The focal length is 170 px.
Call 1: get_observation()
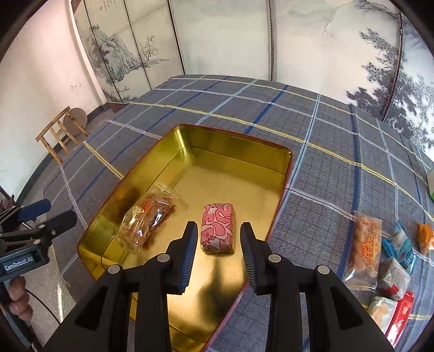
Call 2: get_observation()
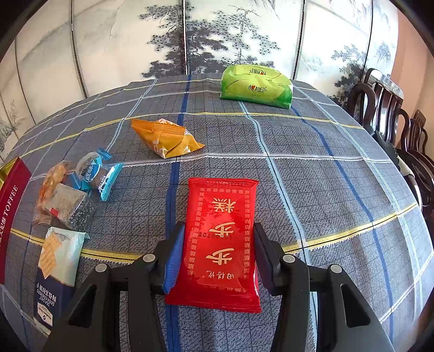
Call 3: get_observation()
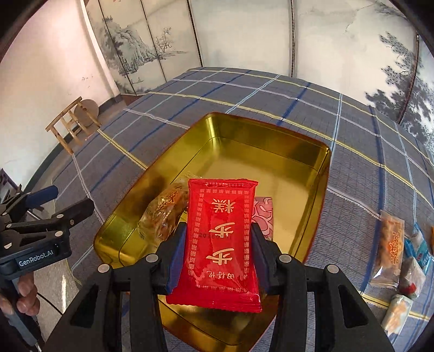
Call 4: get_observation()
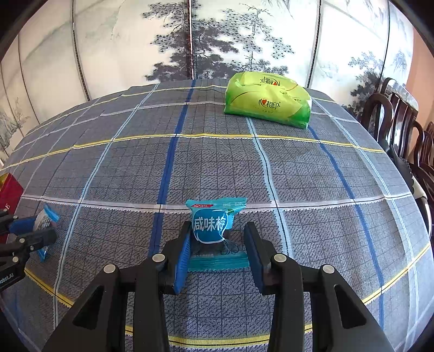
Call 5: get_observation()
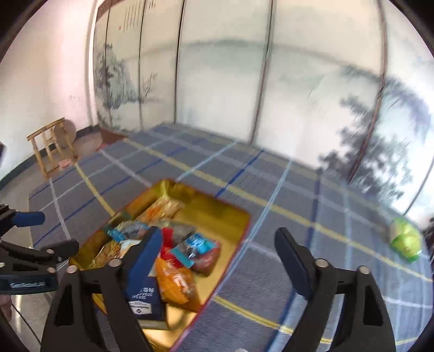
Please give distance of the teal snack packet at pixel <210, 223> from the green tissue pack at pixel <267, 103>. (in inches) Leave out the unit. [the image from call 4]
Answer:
7.7
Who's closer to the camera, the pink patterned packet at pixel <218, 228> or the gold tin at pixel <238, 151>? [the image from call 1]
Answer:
pink patterned packet
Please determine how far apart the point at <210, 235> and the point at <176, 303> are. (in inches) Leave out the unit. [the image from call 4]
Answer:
2.2
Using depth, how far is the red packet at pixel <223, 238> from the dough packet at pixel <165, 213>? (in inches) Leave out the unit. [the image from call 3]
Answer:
3.2
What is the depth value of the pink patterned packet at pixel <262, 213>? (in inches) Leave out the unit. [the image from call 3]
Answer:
6.0
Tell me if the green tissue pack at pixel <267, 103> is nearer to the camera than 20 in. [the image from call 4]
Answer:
yes
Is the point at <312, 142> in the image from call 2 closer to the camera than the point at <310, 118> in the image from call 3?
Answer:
yes
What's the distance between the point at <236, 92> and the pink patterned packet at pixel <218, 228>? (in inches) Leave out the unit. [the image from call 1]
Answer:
15.0
